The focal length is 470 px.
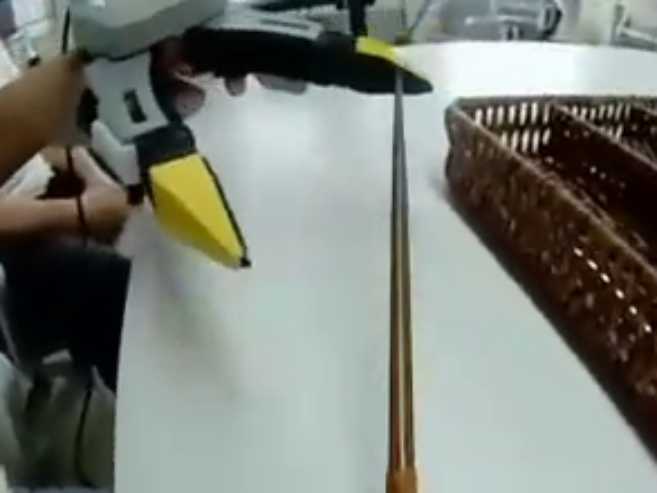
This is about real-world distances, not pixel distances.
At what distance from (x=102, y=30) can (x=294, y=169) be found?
19.0 centimetres

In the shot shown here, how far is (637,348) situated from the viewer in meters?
0.149

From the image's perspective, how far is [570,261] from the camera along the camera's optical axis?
18.8cm

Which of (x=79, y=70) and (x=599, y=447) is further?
(x=79, y=70)

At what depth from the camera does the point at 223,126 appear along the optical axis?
0.463m

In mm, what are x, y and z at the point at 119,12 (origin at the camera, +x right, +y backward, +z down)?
(-96, -182, -108)

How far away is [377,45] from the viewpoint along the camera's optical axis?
0.258 meters

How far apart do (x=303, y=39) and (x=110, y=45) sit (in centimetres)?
10.3

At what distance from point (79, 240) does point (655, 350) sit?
76.9 centimetres

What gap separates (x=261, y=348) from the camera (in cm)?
20.0

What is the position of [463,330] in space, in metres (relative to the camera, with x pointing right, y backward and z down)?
(0.058, -0.198, 0.036)

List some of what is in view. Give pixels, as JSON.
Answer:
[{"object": "utensil", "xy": [400, 332]}]

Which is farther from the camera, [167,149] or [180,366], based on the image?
[180,366]

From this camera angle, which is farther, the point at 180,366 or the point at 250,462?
the point at 180,366

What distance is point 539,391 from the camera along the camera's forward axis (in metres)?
0.165

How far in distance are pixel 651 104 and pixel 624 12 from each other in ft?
11.054

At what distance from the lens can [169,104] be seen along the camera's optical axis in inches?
7.89

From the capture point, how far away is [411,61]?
2.080ft
